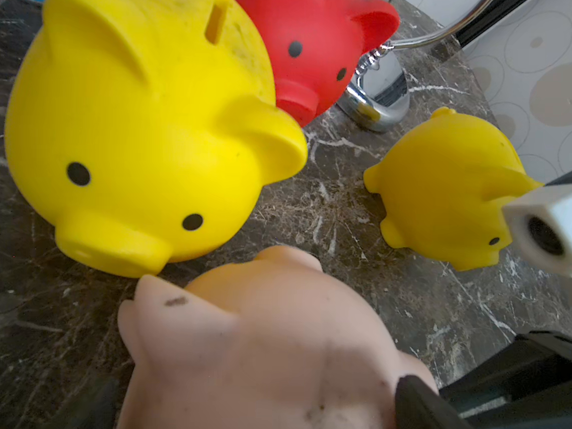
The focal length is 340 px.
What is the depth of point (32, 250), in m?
0.150
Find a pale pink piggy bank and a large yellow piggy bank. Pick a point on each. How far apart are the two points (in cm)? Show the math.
Pale pink piggy bank: at (257, 417), depth ≈ 8.4 cm
Large yellow piggy bank: at (150, 137), depth ≈ 10.2 cm
Offset across the image ≈ 7.6 cm
Depth offset = 10.2 − 8.4 = 1.8 cm
Straight-line distance = √(offset across the image² + depth offset²) = √(7.6² + 1.8²) = 7.8 cm
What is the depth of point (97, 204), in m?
0.111
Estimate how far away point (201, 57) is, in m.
0.105
